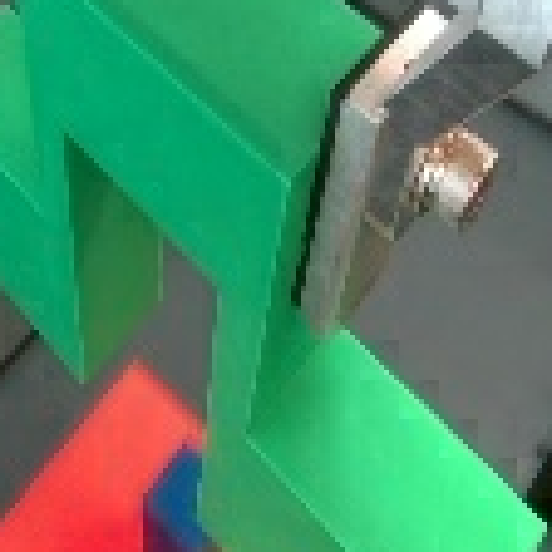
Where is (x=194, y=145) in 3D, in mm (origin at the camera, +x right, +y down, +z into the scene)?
(-14, -17, 134)

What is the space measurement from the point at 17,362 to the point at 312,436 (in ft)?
1.12

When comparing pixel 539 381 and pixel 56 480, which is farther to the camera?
pixel 539 381

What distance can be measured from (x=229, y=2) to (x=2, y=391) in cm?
36.6

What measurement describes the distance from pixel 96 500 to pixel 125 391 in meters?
0.05

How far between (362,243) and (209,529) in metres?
0.10

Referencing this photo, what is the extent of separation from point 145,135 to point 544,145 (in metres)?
0.53

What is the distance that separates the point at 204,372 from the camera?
0.48m

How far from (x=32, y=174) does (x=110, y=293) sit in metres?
0.03

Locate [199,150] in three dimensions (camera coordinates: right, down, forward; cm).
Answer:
(-1.3, -1.6, 13.3)

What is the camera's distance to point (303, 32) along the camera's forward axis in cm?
14.0

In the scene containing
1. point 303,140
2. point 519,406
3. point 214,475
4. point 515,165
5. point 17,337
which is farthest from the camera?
point 515,165

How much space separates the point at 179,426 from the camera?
399 mm

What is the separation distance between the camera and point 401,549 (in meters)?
0.16

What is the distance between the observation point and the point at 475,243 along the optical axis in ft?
1.84

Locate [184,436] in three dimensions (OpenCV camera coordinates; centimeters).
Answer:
(-4.8, 6.2, 39.6)

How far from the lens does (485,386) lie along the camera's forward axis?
501mm

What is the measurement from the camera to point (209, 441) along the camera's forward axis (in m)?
0.18

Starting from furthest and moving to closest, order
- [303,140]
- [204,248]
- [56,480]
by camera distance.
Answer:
1. [56,480]
2. [204,248]
3. [303,140]

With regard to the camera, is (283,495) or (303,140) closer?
(303,140)

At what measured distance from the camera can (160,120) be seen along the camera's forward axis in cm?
13.8

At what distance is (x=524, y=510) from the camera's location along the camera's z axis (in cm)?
17.2

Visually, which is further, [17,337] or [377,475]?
[17,337]
